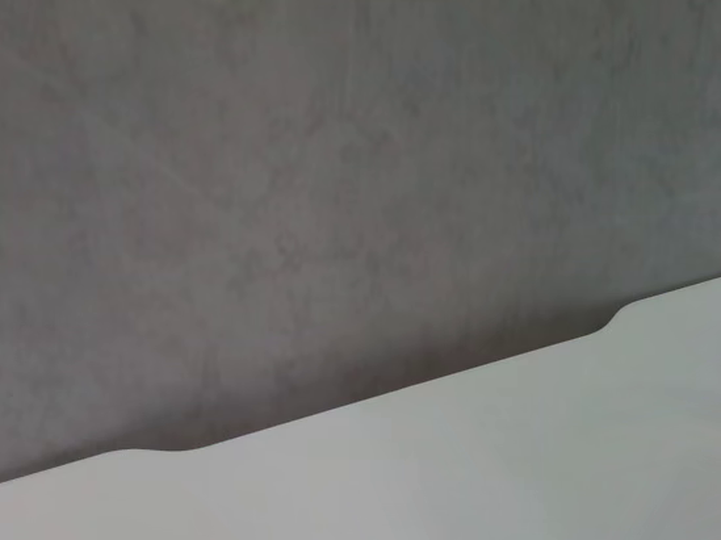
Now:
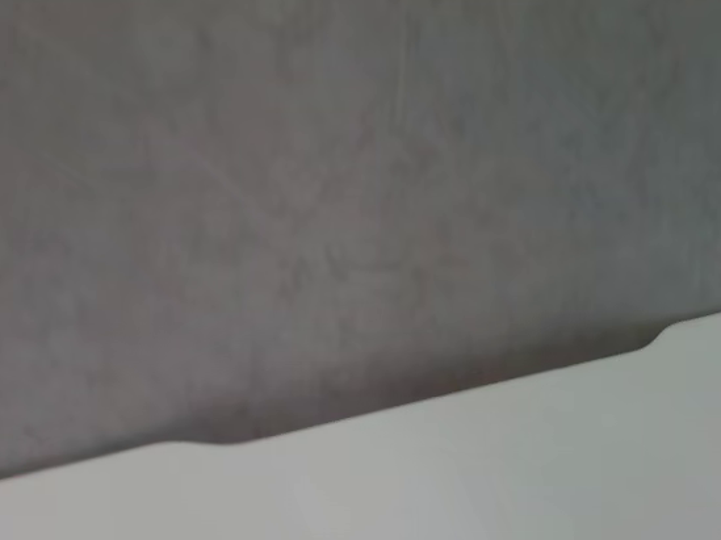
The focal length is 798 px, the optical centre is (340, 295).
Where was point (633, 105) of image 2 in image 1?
[587, 83]
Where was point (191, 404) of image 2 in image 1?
[141, 406]
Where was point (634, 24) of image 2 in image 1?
out of view
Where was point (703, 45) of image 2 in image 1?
[657, 19]
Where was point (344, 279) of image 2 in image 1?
[297, 271]
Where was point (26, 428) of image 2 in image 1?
out of view
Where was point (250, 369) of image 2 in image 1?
[202, 368]
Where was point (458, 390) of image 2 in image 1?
[417, 378]
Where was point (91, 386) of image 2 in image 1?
[33, 395]
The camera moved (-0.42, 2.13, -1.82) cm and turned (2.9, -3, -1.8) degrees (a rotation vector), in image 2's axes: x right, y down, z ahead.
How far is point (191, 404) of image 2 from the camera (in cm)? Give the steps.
Match in image 1: (141, 406)
Lens distortion: small
With the camera's turn undone = (141, 406) rotated by (-2.9, 3, 1.8) degrees = (179, 440)
Parallax in y = 440 - 404 = 36 px
Pixels from centre = 440 - 295 = 145 px
Depth = (focal length × move down - pixels from centre × move ahead) / parallax = (798 × 2.13 - 145 × (-1.82)) / 36 = (1699.74 - (-263.9)) / 36 = 1963.64 / 36 = 54.5 cm
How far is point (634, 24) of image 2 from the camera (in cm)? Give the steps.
Match in image 1: out of view, so can't triangulate
Depth ≈ 53.3 cm
